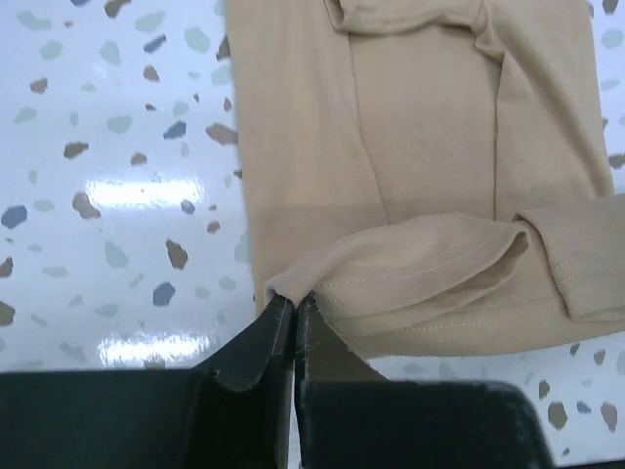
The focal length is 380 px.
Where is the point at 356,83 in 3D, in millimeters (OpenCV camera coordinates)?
(26, -104, 256)

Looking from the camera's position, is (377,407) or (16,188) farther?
(16,188)

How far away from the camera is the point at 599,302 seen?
171 millimetres

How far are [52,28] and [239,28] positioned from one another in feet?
0.38

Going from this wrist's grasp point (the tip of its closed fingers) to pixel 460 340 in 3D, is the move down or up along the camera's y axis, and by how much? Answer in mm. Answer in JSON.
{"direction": "down", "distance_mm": 21}

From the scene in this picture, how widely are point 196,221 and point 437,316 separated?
156 millimetres

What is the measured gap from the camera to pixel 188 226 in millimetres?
240

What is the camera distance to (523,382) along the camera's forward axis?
0.857 feet

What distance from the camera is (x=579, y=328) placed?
0.577ft

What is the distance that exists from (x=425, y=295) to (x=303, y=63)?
0.18 meters

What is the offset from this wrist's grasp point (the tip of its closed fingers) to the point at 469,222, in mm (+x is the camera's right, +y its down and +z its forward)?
(76, -31, 24)

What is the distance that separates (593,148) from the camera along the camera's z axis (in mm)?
265

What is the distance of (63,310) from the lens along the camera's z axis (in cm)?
22.8

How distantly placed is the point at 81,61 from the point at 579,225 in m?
0.30

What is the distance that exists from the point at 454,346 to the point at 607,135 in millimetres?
228

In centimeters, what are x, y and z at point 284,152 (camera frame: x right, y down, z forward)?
(-2.2, -5.5, 24.7)

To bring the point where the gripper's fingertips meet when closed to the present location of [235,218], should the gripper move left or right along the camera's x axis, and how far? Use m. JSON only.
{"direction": "left", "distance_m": 0.045}

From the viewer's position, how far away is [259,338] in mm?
95

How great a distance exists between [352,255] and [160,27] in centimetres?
20.3

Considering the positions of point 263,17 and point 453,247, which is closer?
point 453,247

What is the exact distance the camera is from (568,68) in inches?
10.75

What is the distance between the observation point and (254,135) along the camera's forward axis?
24.6cm

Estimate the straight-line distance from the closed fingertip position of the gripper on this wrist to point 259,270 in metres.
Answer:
0.10

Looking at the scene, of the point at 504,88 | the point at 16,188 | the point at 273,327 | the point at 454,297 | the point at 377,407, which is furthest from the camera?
the point at 504,88

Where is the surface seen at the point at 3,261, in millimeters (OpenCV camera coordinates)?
(-189, 14, 225)

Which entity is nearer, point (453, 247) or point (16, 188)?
point (453, 247)

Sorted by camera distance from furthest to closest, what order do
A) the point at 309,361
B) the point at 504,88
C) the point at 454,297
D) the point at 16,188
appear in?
the point at 504,88, the point at 16,188, the point at 454,297, the point at 309,361
